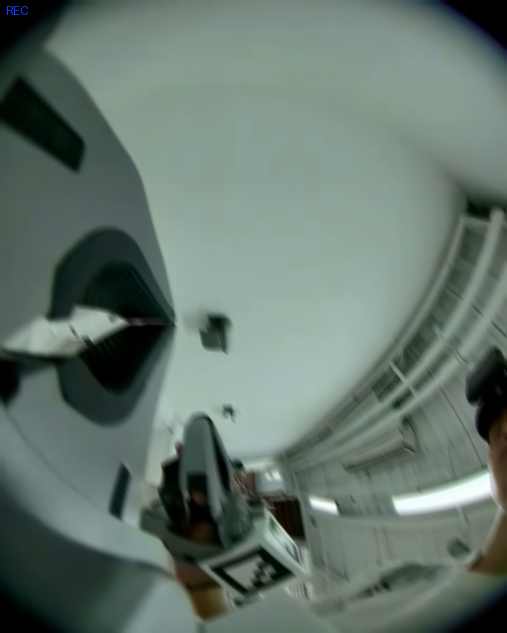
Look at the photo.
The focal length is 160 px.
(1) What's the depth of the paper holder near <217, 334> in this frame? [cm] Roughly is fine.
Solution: 78 centimetres
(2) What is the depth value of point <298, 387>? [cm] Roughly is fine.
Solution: 133 centimetres
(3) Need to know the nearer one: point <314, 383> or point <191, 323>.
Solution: point <191, 323>
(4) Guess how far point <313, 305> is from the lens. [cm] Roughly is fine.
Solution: 85 centimetres
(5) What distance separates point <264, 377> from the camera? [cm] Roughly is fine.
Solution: 119 centimetres
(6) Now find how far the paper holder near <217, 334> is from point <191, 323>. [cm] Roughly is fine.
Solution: 19 centimetres
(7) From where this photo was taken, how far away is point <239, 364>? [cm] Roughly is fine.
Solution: 108 centimetres
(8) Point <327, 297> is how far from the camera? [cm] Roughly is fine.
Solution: 83 centimetres
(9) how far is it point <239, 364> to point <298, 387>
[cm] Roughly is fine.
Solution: 62 centimetres
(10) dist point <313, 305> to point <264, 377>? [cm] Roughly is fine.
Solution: 67 centimetres
